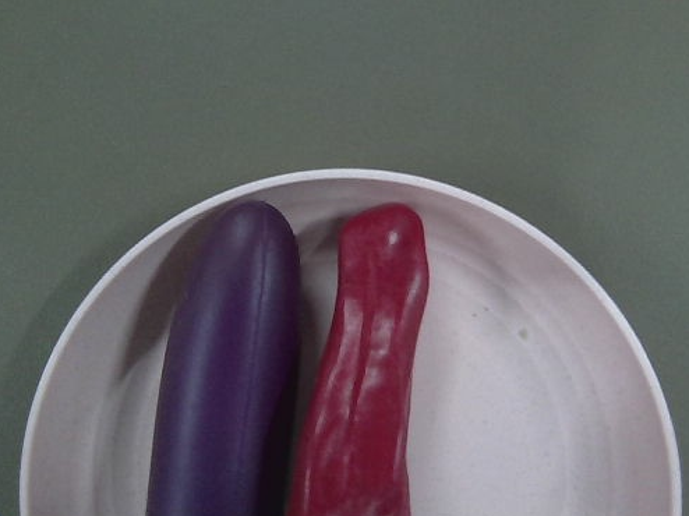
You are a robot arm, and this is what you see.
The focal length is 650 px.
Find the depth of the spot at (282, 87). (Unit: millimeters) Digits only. 228
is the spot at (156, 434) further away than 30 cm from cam Nope
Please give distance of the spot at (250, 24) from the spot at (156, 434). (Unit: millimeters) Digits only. 141
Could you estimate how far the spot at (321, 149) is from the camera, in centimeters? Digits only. 22.6
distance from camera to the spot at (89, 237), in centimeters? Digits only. 23.4
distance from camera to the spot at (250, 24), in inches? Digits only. 9.0
